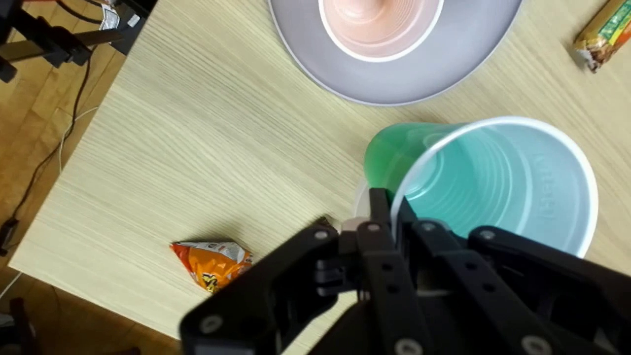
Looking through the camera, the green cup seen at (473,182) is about 22 cm away.
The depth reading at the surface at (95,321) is 157 cm.
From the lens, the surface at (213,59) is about 39 cm away.
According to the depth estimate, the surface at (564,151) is 14 cm from the camera.
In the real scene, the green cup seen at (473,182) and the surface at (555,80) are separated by 31 cm, point to point.
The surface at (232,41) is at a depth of 39 cm.
